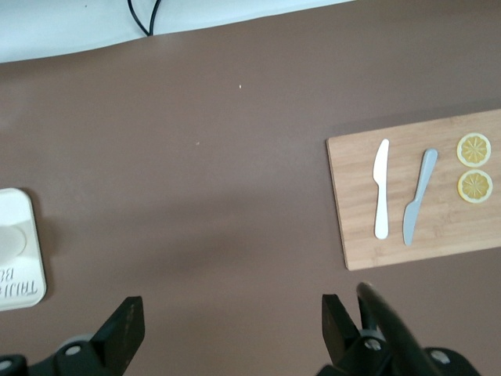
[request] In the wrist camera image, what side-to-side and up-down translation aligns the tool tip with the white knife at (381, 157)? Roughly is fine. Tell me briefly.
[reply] Approximately 9in right and 3in up.
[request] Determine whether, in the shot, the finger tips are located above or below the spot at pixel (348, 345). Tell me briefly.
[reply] The finger tips appear above the spot at pixel (348, 345) in the shot.
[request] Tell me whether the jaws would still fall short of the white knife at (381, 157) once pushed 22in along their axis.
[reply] no
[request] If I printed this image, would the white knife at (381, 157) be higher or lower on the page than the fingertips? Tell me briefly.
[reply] The white knife at (381, 157) is higher in the image.
